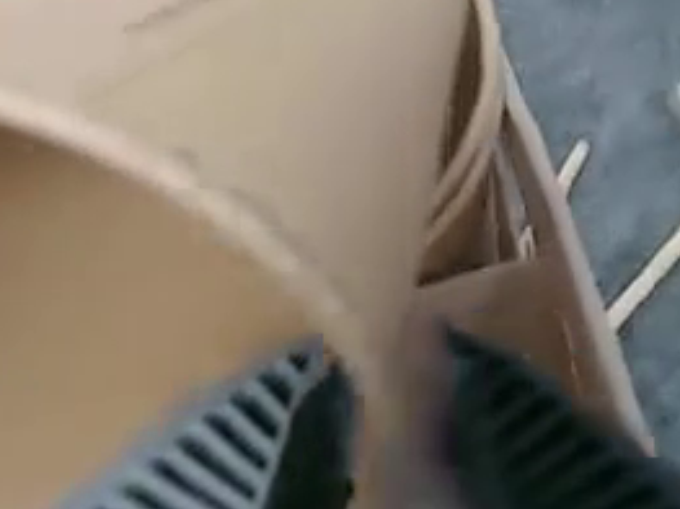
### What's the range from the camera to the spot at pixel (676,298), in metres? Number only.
0.326

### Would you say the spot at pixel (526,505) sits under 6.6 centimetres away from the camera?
nope

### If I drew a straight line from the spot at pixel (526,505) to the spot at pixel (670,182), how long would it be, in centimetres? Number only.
24.5

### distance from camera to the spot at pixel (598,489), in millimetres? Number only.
102

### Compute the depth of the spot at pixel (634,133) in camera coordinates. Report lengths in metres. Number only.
0.334

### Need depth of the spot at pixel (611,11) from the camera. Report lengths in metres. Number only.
0.344

